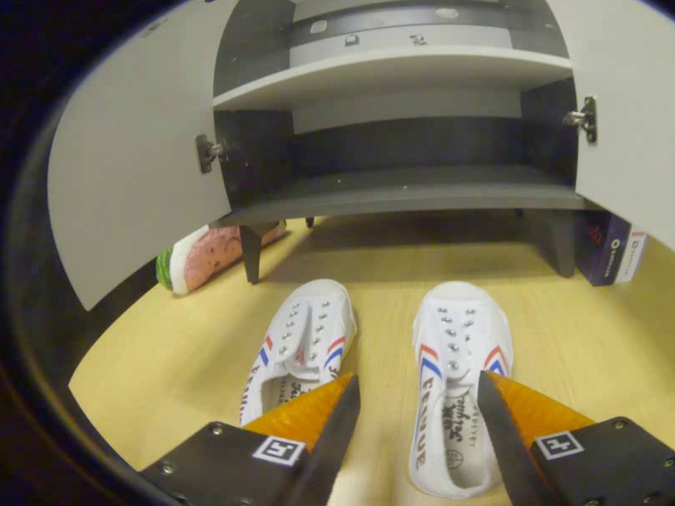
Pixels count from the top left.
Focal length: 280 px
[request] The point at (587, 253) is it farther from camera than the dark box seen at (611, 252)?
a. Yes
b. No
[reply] a
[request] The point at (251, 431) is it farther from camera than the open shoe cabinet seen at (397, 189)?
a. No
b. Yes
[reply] a
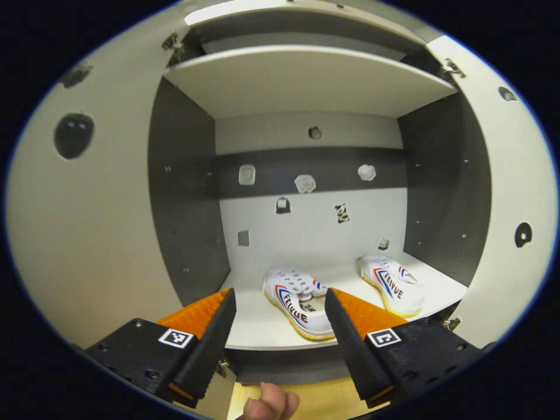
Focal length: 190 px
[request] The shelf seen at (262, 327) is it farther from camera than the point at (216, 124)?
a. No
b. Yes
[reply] a
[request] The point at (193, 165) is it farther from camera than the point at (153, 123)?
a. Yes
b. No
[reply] a
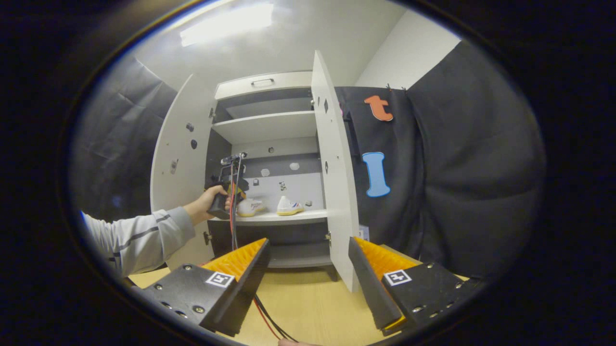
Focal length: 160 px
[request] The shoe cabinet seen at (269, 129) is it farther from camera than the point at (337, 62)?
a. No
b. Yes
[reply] a
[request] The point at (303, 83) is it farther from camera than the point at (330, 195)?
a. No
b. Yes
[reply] b
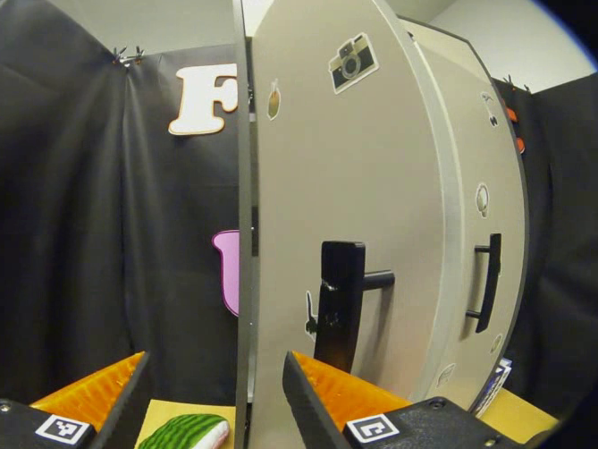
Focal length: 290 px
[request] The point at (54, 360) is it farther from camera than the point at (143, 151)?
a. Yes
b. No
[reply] b
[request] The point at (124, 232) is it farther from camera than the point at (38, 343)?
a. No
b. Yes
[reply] b
